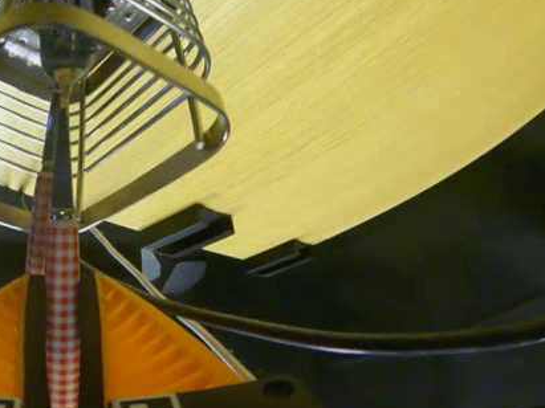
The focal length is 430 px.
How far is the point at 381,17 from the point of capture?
21.9 cm

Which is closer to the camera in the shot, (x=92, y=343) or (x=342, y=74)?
(x=92, y=343)

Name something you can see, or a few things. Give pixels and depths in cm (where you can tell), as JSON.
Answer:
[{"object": "wire cutlery holder", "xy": [70, 72]}, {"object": "cable", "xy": [402, 339]}, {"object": "red-and-white checked handle", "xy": [64, 284], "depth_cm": 12.5}]

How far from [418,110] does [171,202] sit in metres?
0.214

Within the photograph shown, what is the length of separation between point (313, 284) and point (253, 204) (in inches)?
23.17

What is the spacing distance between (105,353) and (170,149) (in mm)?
204

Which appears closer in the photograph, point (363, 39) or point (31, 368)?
point (31, 368)

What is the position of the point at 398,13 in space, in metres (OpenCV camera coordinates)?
(0.082, -0.111, 0.220)

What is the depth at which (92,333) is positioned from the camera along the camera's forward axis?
4.22 inches

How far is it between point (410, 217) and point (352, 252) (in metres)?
0.144

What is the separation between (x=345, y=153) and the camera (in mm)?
344

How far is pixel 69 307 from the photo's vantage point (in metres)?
0.123

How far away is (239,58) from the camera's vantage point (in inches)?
8.65

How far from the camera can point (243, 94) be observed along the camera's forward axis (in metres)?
0.248

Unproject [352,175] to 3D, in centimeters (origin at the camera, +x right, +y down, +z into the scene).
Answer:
(7.2, -2.5, 38.4)

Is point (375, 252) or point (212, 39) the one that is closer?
point (212, 39)

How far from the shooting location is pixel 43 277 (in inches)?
4.91

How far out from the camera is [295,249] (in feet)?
1.604
